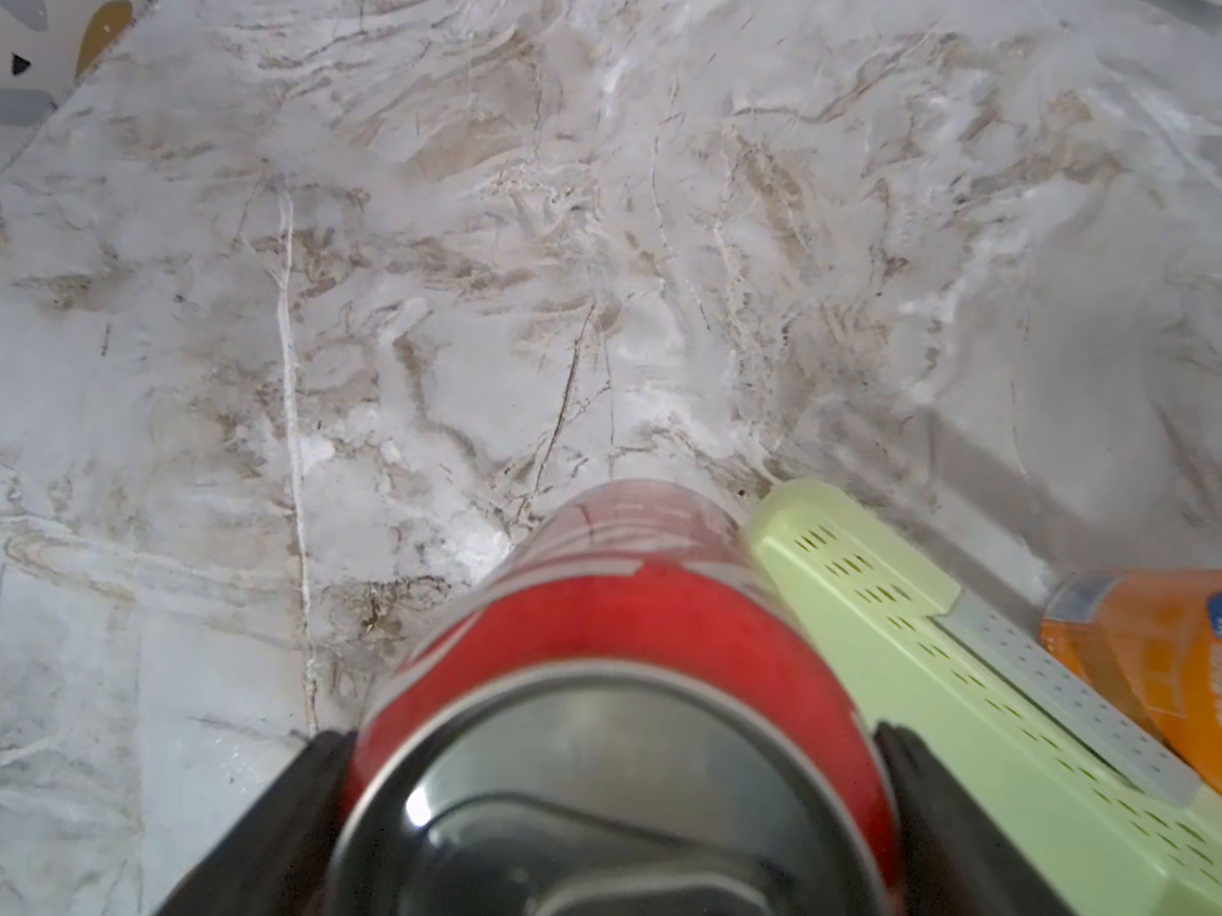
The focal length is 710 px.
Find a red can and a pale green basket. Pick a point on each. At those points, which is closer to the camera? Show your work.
Red can: pixel (615, 785), depth ≈ 6.8 cm
Pale green basket: pixel (1177, 882), depth ≈ 26.3 cm
Compare the depths: 6.8 < 26.3
Closer: red can
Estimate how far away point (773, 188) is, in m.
0.358
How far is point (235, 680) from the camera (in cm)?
32.2
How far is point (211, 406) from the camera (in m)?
0.355
